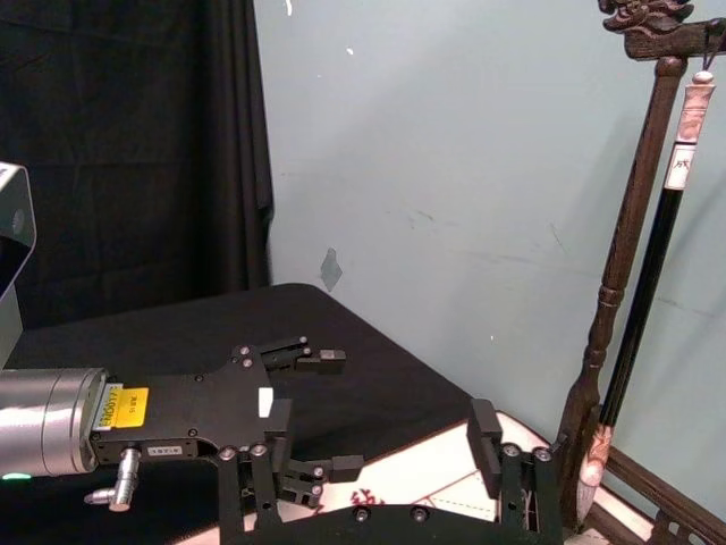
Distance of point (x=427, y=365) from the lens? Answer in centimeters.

55.8 centimeters

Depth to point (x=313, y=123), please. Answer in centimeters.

71.5 centimeters

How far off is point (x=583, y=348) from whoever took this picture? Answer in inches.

15.2 inches

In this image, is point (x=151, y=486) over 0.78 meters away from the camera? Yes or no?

no

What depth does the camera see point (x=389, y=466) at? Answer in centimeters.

39.7 centimeters

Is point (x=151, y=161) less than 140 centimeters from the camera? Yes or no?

yes

